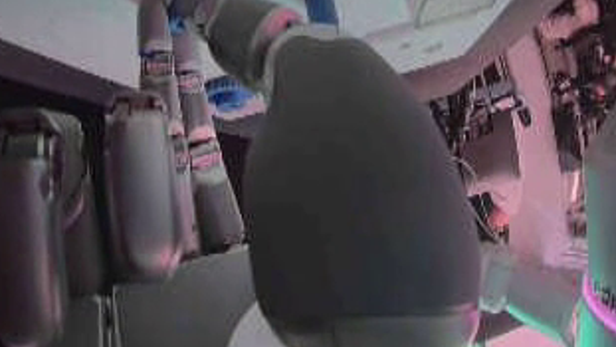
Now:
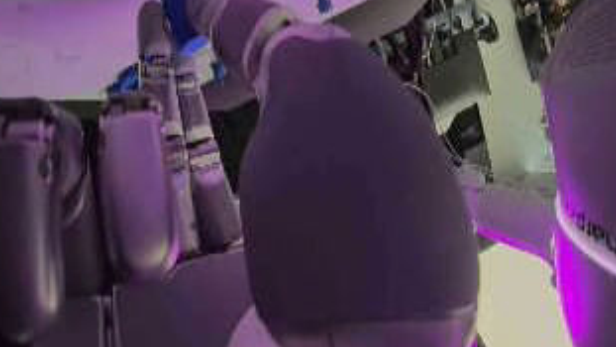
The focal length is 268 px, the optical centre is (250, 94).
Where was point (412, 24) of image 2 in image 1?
[459, 94]
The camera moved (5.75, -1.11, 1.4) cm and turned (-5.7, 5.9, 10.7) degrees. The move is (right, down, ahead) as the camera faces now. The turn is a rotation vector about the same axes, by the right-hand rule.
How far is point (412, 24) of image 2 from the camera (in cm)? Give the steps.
In image 1: (459, 94)
Lens distortion: too large to triangulate
Estimated depth ≈ 73.3 cm
